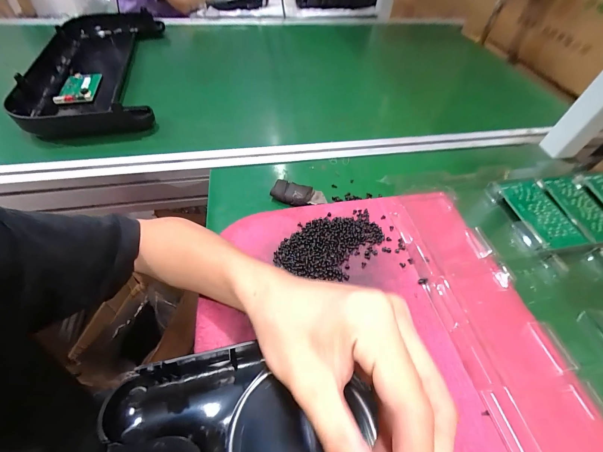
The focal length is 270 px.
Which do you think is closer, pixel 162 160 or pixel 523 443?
pixel 523 443

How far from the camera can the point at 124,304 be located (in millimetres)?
909

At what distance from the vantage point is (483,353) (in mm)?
256

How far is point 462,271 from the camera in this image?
1.009 feet

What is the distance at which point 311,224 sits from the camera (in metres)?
0.336

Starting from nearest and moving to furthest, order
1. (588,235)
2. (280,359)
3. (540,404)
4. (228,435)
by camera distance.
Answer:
(280,359), (228,435), (540,404), (588,235)

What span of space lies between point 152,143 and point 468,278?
1.621 ft

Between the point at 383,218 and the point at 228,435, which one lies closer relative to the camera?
the point at 228,435

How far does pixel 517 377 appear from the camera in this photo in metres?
0.243

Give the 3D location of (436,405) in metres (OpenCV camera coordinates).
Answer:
(0.059, 0.079, 0.120)

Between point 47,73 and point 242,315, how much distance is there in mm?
637

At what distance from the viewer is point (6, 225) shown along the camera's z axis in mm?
216

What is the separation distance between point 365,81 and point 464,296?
2.892ft

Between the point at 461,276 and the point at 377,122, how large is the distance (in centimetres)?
103.1

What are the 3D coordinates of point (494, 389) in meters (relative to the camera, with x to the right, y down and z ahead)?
(0.165, 0.140, 0.235)

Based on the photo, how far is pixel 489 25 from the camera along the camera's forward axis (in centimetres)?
100.5

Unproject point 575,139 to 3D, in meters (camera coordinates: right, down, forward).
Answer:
(0.424, -0.134, 0.426)

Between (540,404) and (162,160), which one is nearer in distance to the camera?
(540,404)

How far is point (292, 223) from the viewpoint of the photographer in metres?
0.338

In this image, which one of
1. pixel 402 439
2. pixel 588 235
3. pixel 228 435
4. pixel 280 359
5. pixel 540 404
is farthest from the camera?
pixel 588 235

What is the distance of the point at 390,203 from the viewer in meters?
0.360

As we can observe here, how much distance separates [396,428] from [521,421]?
0.196 metres
